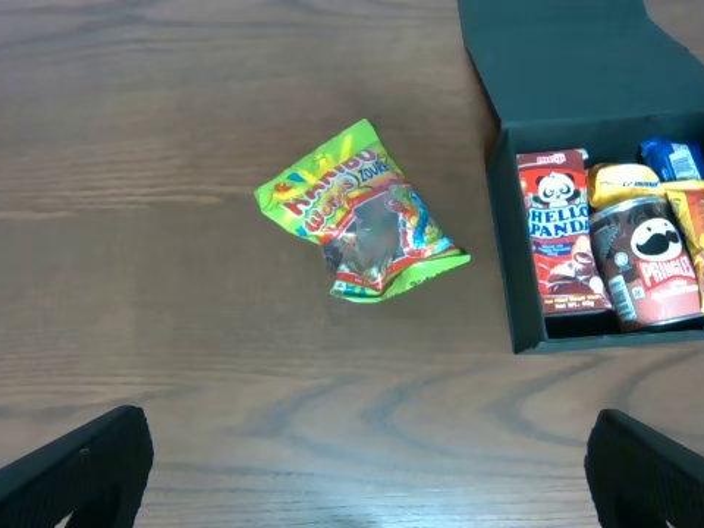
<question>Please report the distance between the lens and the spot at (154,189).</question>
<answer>Around 49.7 centimetres</answer>
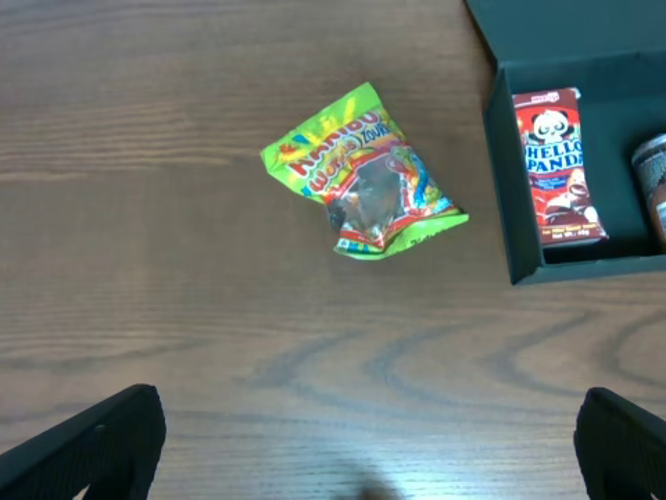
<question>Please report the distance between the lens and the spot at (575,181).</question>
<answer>Around 37.0 centimetres</answer>
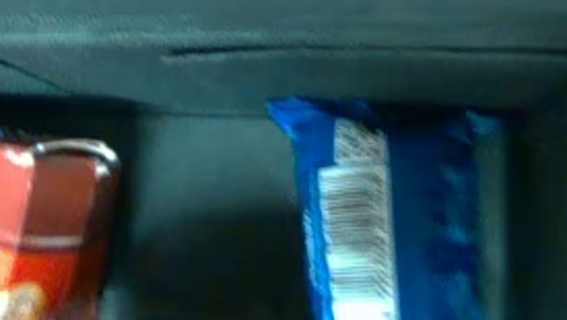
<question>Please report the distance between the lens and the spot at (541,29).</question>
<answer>Around 11.7 centimetres</answer>
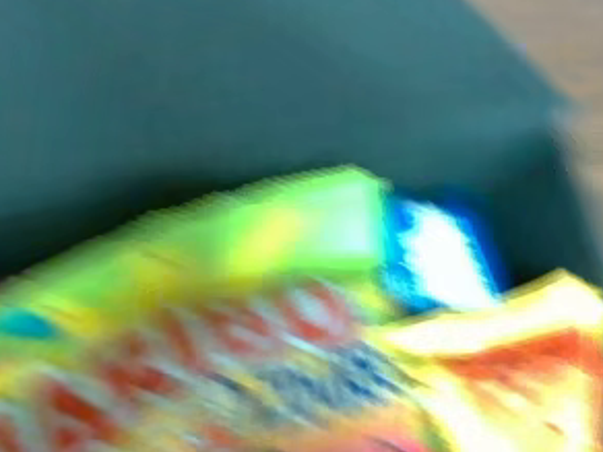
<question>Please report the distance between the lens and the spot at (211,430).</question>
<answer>Around 15.8 centimetres</answer>
